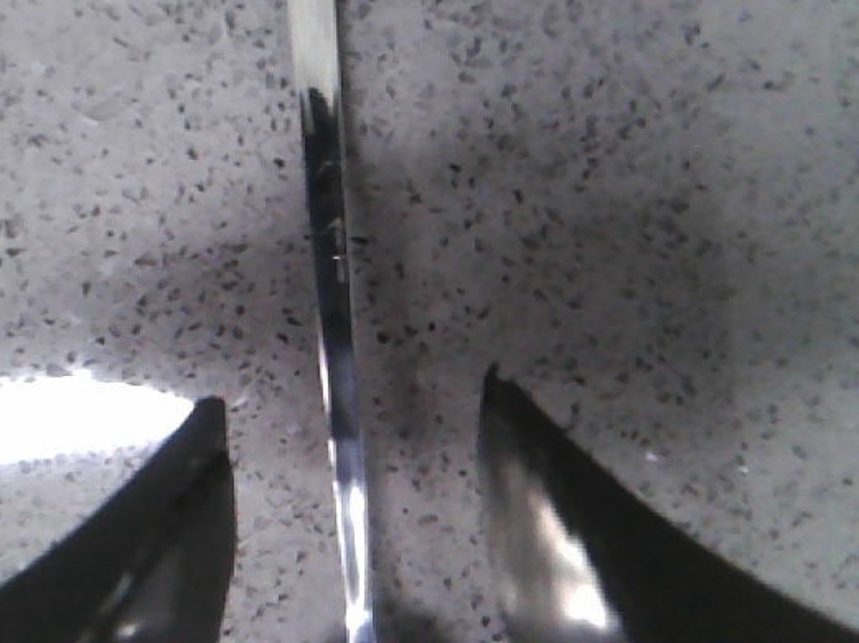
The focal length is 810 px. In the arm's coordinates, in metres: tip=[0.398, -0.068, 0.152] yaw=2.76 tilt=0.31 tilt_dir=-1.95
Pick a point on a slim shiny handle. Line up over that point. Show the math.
Slim shiny handle: pixel (322, 182)
Spot straight below the gripper: (359, 386)
Gap right in the picture ≈ -0.006 m
Gap up in the picture ≈ 0.039 m
Picture right, in the arm's axes = (cos(yaw), sin(yaw)) = (cos(2.76), sin(2.76)) = (-0.928, 0.372)
Picture up, in the arm's axes = (-sin(yaw), cos(yaw)) = (-0.372, -0.928)
Move = gap right × picture right + gap up × picture up = -0.006 × (-0.928, 0.372) + 0.039 × (-0.372, -0.928) = (-0.009, -0.038) m
Goal = tip + move = (0.398, -0.068) + (-0.009, -0.038) = (0.389, -0.106) m
Distance to move = √((-0.009)² + (-0.038)²) = 0.039 m
Already lined up (within 0.02 m)? 0.039 ≥ 0.02, so no
